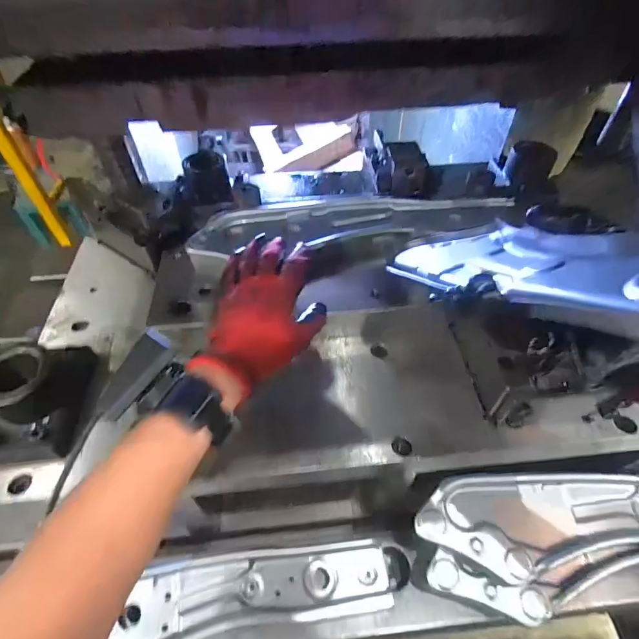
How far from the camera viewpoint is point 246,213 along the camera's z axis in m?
0.53

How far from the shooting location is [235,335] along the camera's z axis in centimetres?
33.6

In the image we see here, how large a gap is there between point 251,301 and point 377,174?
14.67 inches

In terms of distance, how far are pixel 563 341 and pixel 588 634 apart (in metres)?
0.53

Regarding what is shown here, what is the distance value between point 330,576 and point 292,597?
0.05 meters

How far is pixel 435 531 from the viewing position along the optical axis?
0.47 meters

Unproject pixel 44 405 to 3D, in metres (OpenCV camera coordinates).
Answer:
(-0.276, 0.086, 0.395)

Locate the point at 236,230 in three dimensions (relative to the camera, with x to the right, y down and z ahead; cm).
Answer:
(-11.0, -11.8, 52.1)

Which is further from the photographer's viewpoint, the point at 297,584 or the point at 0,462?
the point at 297,584

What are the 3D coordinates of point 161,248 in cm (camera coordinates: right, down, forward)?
(-20.8, -9.3, 51.8)

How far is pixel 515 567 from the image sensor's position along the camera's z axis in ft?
1.48

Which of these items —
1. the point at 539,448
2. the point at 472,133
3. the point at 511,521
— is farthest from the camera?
the point at 472,133

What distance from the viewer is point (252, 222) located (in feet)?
1.72

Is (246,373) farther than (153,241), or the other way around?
(153,241)

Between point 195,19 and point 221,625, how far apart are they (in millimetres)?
652

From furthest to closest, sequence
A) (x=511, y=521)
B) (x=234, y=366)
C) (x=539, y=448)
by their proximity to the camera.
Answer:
(x=511, y=521) → (x=539, y=448) → (x=234, y=366)

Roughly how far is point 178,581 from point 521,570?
405 millimetres

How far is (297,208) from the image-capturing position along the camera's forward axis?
0.54 metres

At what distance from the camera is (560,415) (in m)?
0.43

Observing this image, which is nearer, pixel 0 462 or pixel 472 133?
pixel 0 462

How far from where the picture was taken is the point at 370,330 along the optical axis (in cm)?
49.7

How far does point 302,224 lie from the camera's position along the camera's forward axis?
53.2 centimetres

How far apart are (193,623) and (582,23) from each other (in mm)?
669
